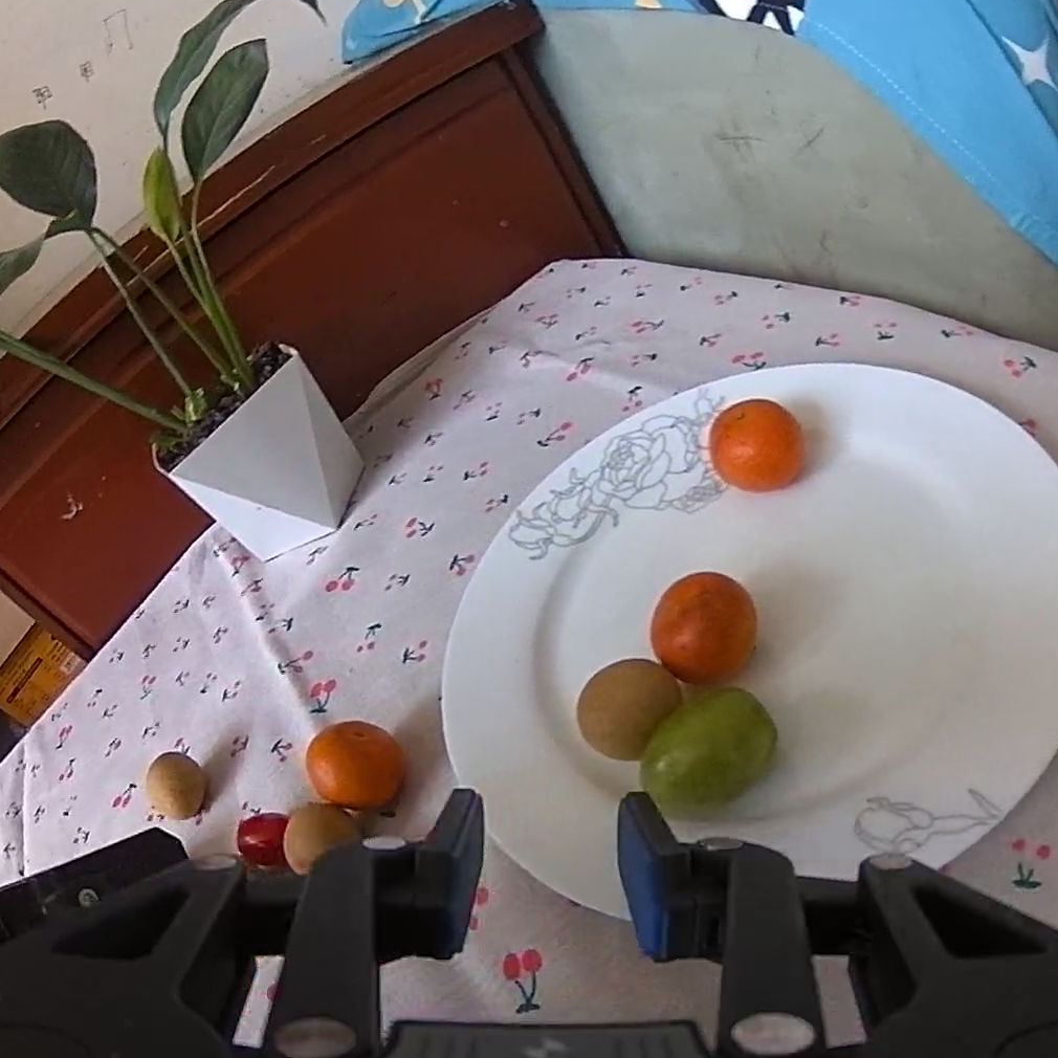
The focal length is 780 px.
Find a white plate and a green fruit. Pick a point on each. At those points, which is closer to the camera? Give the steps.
White plate: pixel (922, 580), depth ≈ 20.7 cm
Green fruit: pixel (712, 746), depth ≈ 18.3 cm
Depths: 18.3 < 20.7
Answer: green fruit
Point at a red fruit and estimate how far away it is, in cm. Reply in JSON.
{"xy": [259, 836], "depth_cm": 25.7}
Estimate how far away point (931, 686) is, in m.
0.187
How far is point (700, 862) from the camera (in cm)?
9.9
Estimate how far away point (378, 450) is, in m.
0.433
